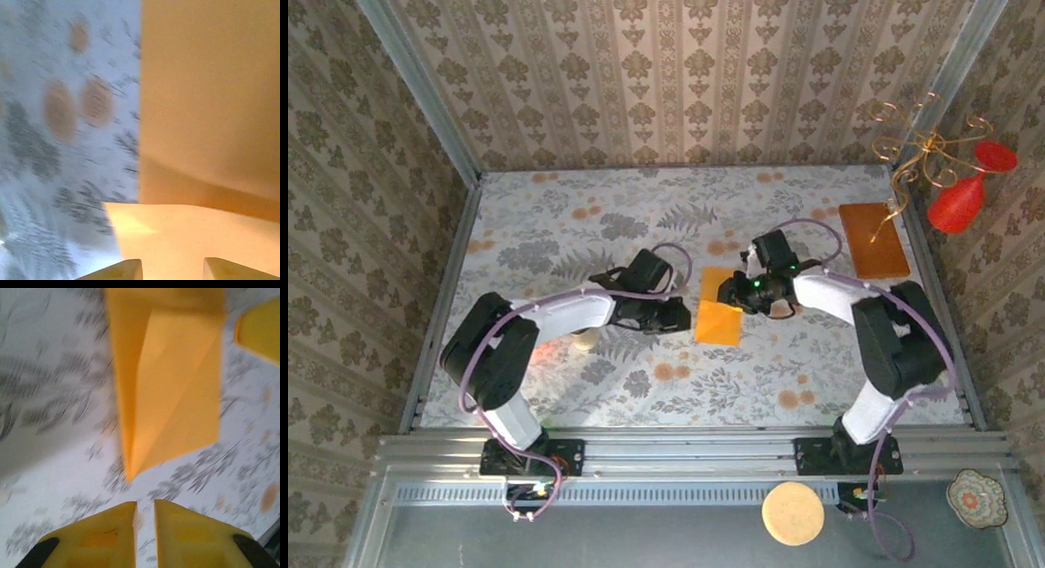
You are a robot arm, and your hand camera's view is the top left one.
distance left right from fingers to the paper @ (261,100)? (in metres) 0.033 m to the right.
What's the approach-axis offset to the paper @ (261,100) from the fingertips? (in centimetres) 3.4 cm.
